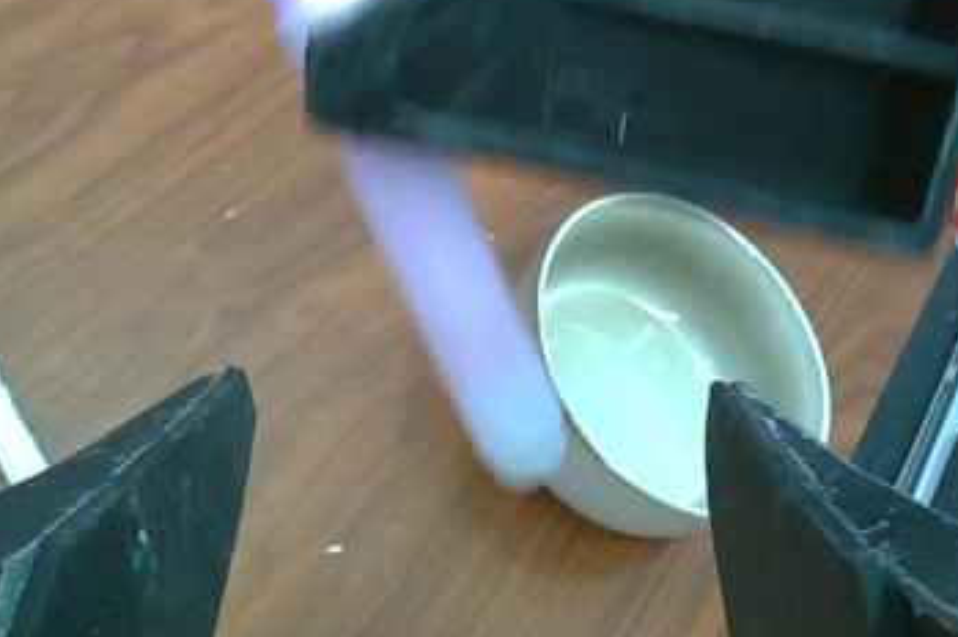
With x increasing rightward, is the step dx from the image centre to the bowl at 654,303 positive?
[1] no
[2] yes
2

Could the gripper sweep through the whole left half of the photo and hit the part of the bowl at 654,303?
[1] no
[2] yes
1

